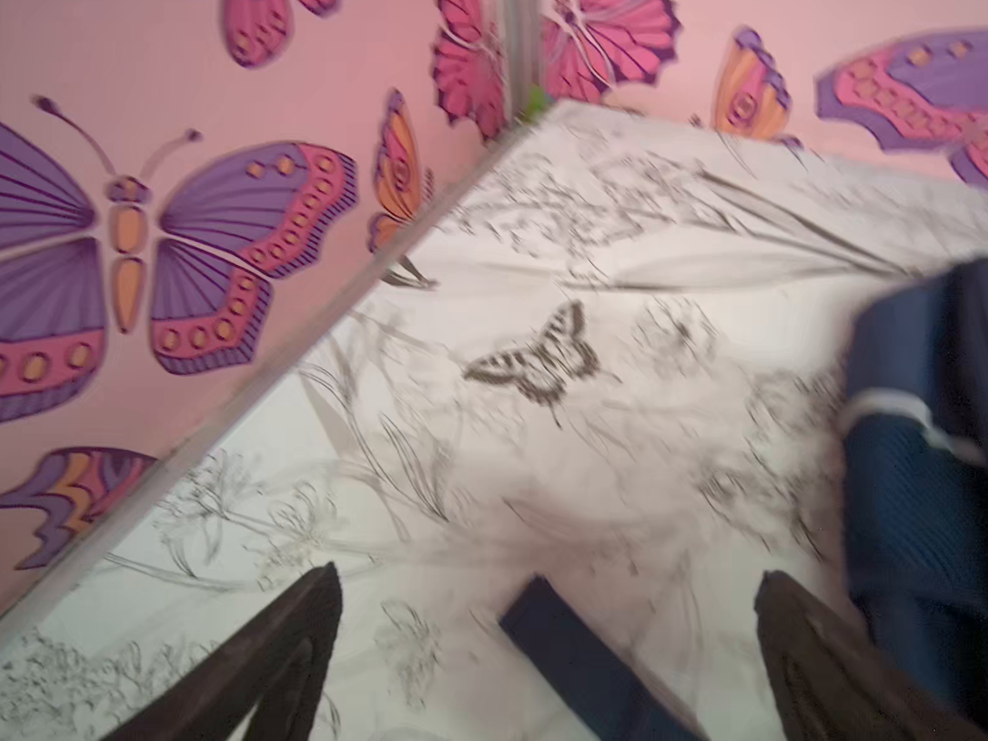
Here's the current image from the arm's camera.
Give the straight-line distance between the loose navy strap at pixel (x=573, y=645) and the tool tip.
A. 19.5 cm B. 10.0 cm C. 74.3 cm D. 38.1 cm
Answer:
B
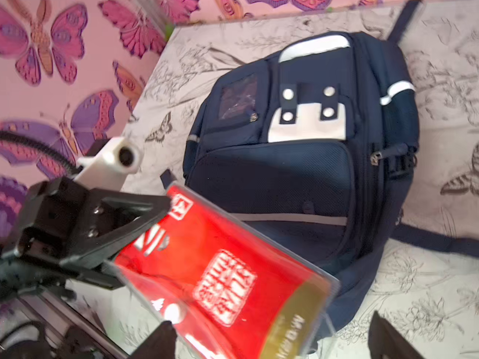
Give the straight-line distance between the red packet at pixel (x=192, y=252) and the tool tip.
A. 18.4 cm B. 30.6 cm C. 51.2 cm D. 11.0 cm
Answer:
D
